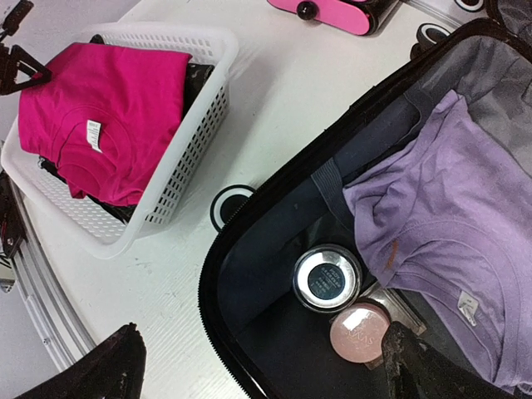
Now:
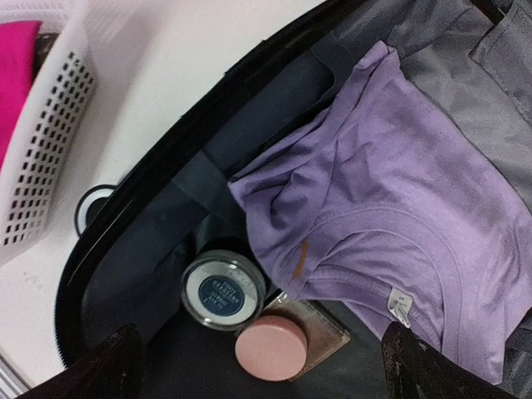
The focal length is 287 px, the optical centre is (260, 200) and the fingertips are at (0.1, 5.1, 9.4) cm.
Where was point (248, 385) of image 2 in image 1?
[335, 364]
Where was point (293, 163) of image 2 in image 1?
[390, 178]
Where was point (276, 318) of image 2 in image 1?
[368, 305]
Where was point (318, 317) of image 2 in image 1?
[402, 308]
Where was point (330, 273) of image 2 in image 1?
[413, 269]
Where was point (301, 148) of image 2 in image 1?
[395, 168]
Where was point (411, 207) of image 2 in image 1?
[478, 222]
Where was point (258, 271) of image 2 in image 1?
[358, 263]
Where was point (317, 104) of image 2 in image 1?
[407, 135]
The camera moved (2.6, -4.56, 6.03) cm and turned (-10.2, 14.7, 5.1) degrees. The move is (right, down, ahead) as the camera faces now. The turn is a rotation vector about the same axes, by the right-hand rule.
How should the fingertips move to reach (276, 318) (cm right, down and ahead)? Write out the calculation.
Same point in image 1: (368, 305)
Lens distortion: large, but it mostly cancels out here
With the camera's turn undone = (368, 305) rotated by (10.2, -14.7, -5.1) degrees = (293, 240)
Parallax in y = 240 − 318 = -78 px
Pixels from centre = 240 − 200 = 40 px
Depth = (focal length × move down − pixels from centre × move ahead) / parallax = (287 × (-4.56) − 40 × 6.03) / (-78) = (-1308.72 − 241.2) / (-78) = -1549.92 / (-78) = 19.9 cm
Right of the camera ≈ 1.2 cm
Down from the camera ≈ 8.7 cm
From the fingertips = (right, down, depth) − fingertips = (1.2, 8.7, 19.9) − (0.1, 5.1, 9.4) = (1.1, 3.6, 10.5) cm
Is that point where the fingertips would close? no
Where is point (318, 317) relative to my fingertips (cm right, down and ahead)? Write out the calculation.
Same point in image 1: (402, 308)
Lens distortion: large, but it mostly cancels out here
With the camera's turn undone = (402, 308) rotated by (10.2, -14.7, -5.1) degrees = (321, 238)
Parallax in y = 238 − 317 = -79 px
Pixels from centre = 238 − 200 = 38 px
Depth = (focal length × move down − pixels from centre × move ahead) / parallax = (287 × (-4.56) − 38 × 6.03) / (-79) = (-1308.72 − 229.14) / (-79) = -1537.86 / (-79) = 19.5 cm
Right of the camera ≈ 4.3 cm
Down from the camera ≈ 8.6 cm
From the fingertips = (right, down, depth) − fingertips = (4.3, 8.6, 19.5) − (0.1, 5.1, 9.4) = (4.2, 3.5, 10.1) cm
Is that point where the fingertips would close? no
